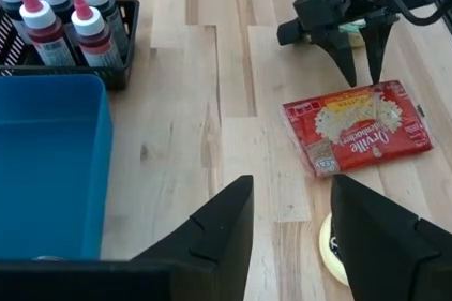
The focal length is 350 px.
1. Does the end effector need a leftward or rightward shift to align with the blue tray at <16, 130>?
Left, as far as I can tell.
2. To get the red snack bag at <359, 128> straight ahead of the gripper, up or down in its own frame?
It's down.
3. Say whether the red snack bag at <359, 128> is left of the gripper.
no
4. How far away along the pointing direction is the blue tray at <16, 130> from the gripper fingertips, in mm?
It's 249 mm.
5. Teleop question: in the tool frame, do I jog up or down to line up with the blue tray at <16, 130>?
You'd move down.
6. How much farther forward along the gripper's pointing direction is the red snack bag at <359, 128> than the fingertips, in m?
About 0.282 m, forward only.
